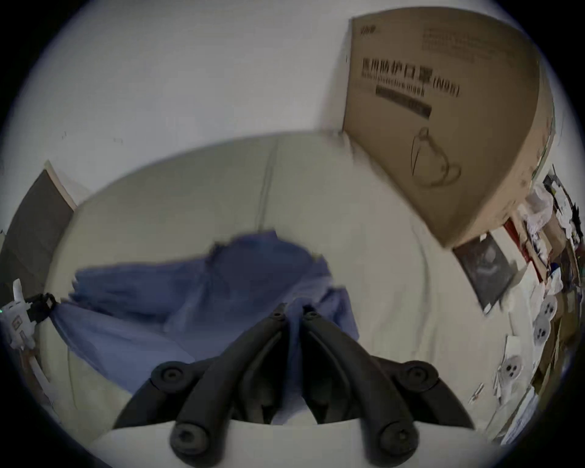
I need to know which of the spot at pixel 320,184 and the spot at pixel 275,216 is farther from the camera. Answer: spot at pixel 320,184
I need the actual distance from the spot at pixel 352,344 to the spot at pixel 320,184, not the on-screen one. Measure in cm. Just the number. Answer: 30.2
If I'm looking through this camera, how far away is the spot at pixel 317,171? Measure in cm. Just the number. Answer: 35.1
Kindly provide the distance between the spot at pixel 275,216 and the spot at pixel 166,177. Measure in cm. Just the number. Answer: 34.4
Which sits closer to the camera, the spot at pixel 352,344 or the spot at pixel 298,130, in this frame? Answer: spot at pixel 352,344
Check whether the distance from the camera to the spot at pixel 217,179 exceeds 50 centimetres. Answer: no
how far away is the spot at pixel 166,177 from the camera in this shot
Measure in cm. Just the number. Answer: 36.7
